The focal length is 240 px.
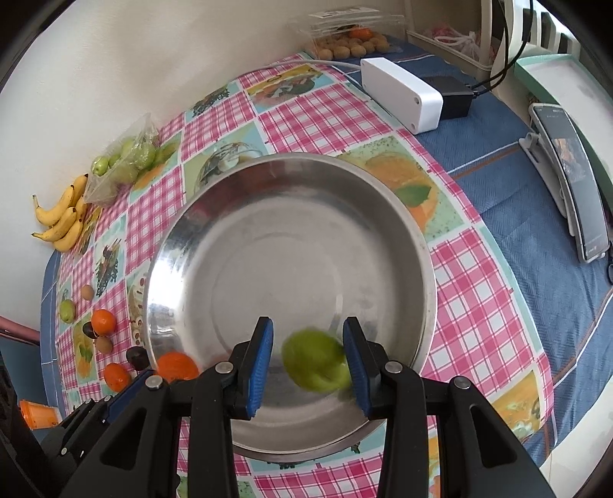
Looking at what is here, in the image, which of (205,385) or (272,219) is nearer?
(205,385)

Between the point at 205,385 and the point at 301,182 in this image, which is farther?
the point at 301,182

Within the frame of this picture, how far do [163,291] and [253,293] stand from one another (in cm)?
8.9

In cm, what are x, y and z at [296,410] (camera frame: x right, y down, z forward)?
(-0.6, 10.5, 14.4)

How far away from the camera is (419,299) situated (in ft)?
0.402

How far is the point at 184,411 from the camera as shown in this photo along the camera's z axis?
0.063 m

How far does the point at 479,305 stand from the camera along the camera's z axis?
0.131m

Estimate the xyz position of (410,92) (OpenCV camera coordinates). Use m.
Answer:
(0.096, -0.156, 0.157)

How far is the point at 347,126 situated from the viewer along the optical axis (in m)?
0.214

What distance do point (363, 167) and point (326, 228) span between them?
70 mm

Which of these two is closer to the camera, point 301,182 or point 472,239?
point 472,239

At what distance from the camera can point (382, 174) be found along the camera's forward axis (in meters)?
0.185

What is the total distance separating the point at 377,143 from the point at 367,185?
0.082 metres

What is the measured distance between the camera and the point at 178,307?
193 millimetres

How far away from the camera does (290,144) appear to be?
0.225 meters

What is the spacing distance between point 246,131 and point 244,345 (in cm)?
25.8

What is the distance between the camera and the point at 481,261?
14.0 centimetres
